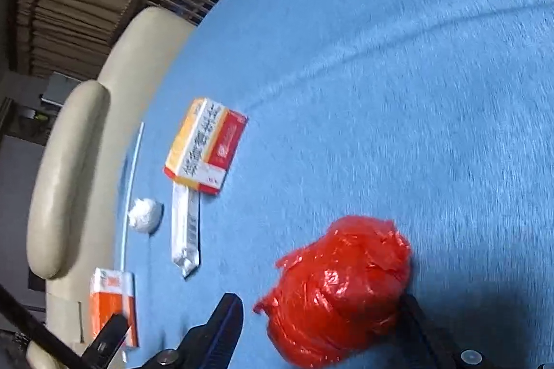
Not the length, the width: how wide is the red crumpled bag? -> Approximately 0.051 meters
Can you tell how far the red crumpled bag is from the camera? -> Approximately 0.108 meters
